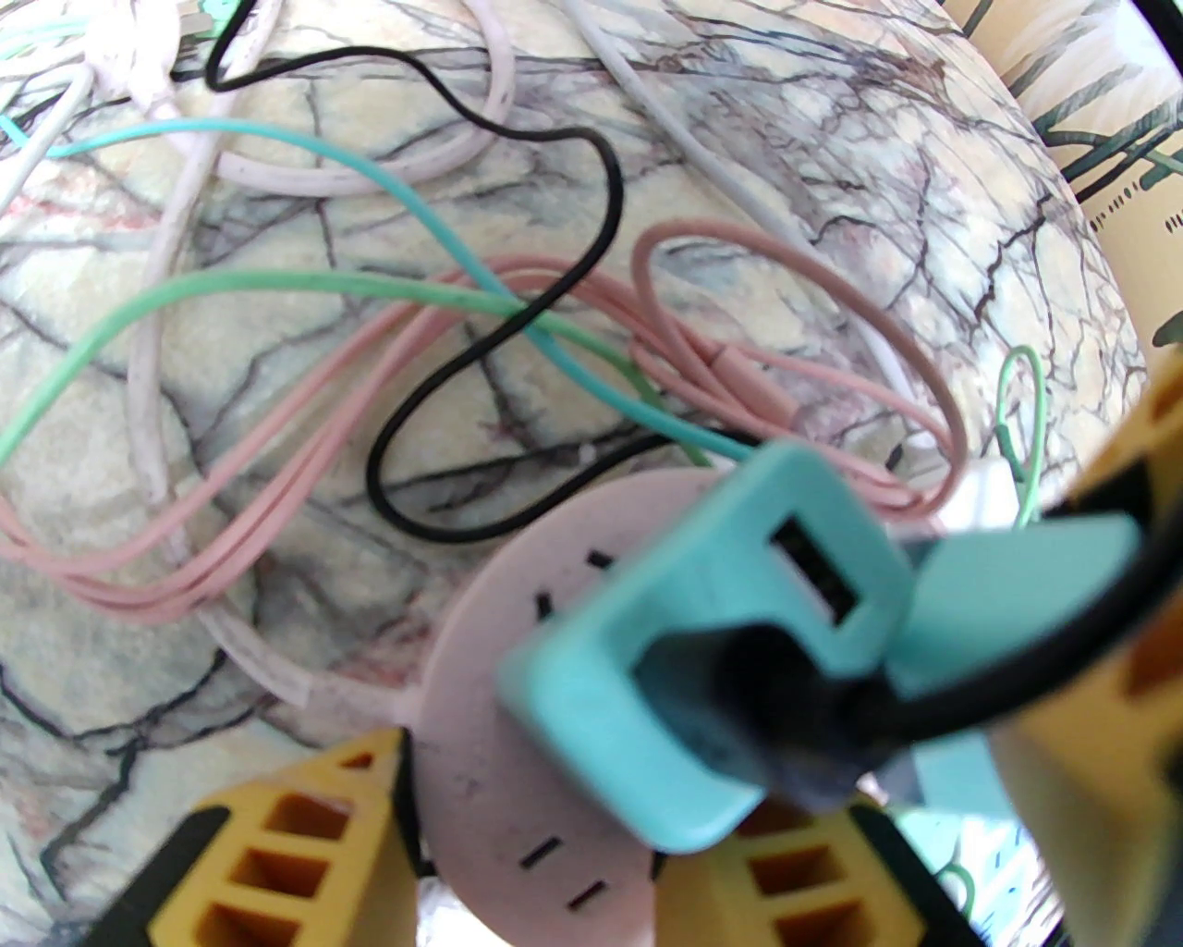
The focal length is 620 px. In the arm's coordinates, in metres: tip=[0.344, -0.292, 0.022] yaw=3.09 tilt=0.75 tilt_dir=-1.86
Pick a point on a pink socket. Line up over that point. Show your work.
Pink socket: pixel (481, 666)
Where the gripper would land: (506, 740)
Error right in the picture ≈ -0.005 m
Error up in the picture ≈ 0.013 m
Picture right, in the arm's axes = (cos(yaw), sin(yaw)) = (cos(3.09), sin(3.09)) = (-0.999, 0.052)
Picture up, in the arm's axes = (-sin(yaw), cos(yaw)) = (-0.052, -0.999)
Move = error right × picture right + error up × picture up = -0.005 × (-0.999, 0.052) + 0.013 × (-0.052, -0.999) = (0.004, -0.013) m
New position = tip + move = (0.344, -0.292) + (0.004, -0.013) = (0.348, -0.305) m
Length of the move = √(0.004² + (-0.013)²) = 0.014 m
Lined up before the move (within 0.02 m)? 0.014 < 0.02, so yes
